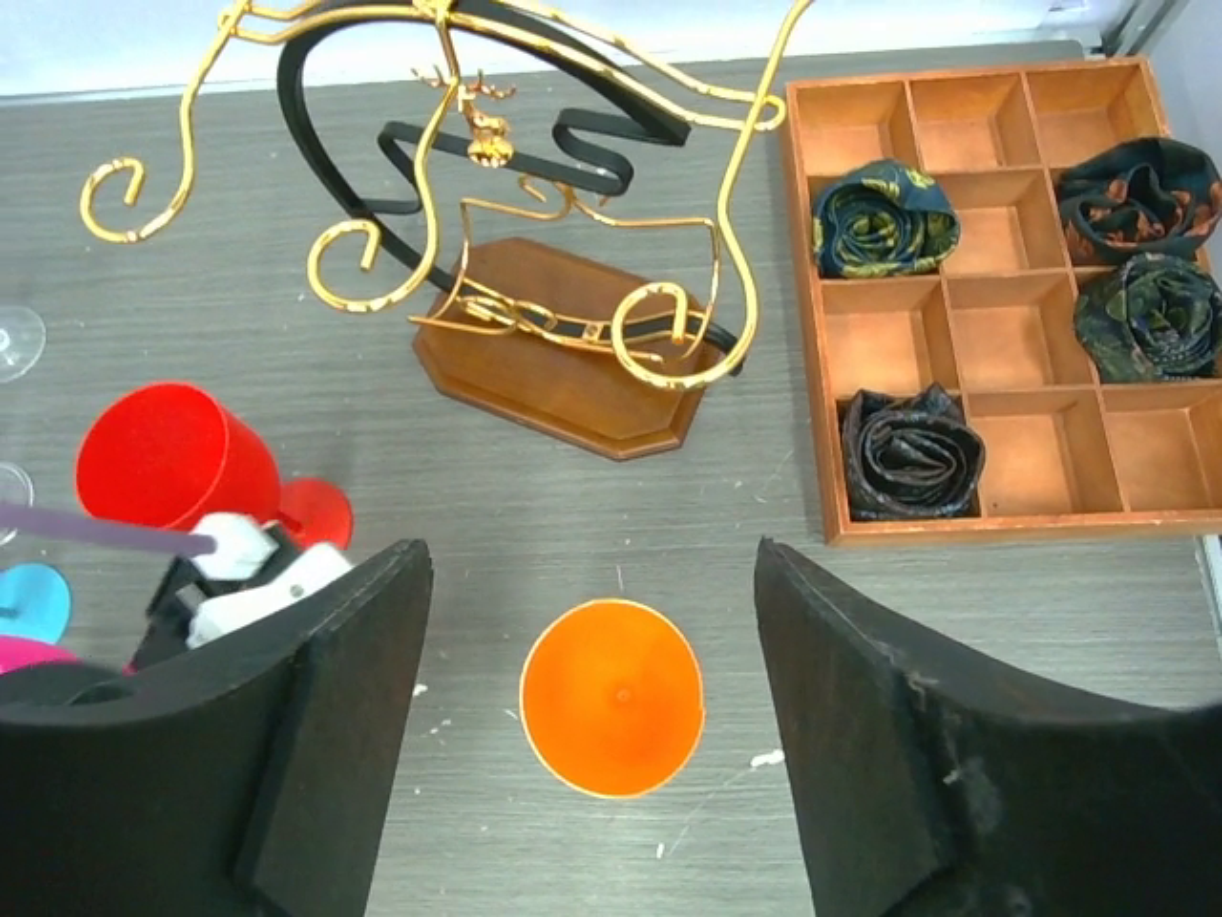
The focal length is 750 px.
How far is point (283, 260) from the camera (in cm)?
60.7
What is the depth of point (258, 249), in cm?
61.2
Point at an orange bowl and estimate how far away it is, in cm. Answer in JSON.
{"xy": [608, 692], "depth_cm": 41.4}
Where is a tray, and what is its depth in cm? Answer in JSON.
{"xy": [1093, 459], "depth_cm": 47.9}
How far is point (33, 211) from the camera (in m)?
0.64
